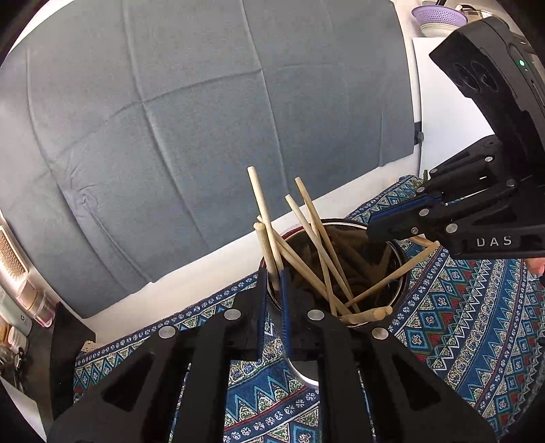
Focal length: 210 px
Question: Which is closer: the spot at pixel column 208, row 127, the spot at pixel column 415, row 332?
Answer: The spot at pixel column 415, row 332 is in front.

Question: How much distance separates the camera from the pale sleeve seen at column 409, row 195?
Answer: This image doesn't seem to have a pale sleeve in it.

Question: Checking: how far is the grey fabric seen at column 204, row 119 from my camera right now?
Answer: The grey fabric seen at column 204, row 119 sits about 0.298 m away.

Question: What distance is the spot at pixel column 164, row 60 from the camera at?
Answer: 0.219 m from the camera.

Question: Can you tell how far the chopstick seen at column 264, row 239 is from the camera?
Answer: Roughly 0.150 m.

